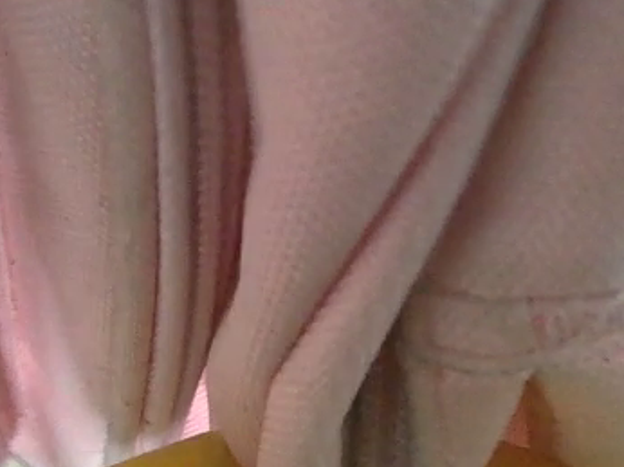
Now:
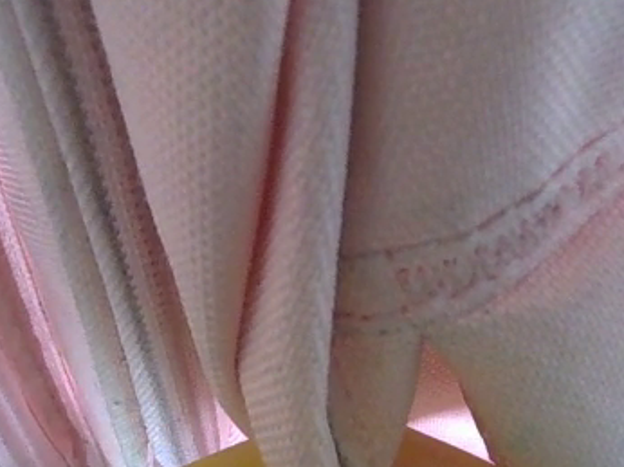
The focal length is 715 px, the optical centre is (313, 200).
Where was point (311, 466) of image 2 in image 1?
moved
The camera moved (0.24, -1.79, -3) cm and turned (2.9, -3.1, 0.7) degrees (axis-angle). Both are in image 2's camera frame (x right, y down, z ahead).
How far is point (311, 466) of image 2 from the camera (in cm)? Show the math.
Match in image 1: it moved, so can't triangulate
Estimated depth ≈ 6.6 cm
